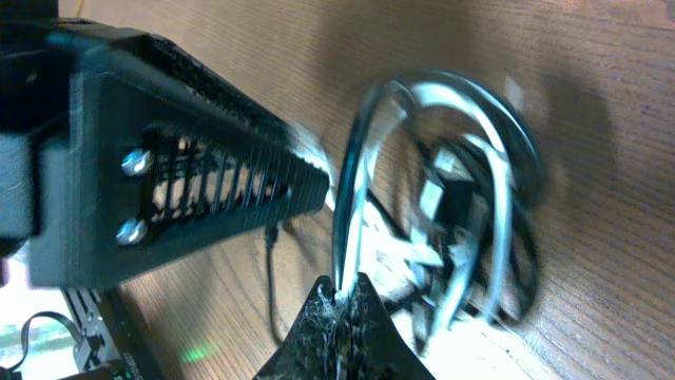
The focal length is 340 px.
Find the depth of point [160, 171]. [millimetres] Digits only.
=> 100
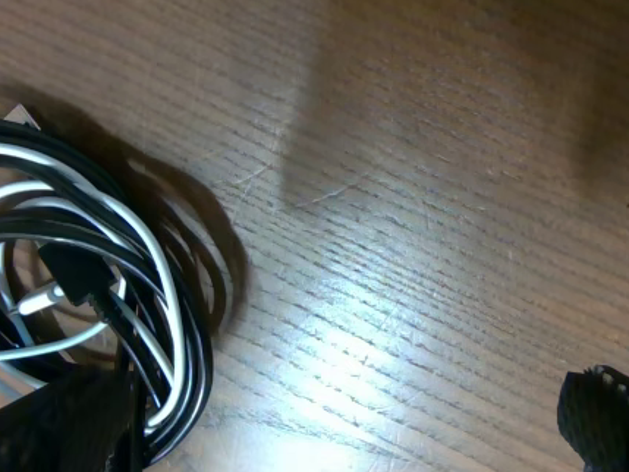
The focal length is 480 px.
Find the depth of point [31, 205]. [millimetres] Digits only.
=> 148
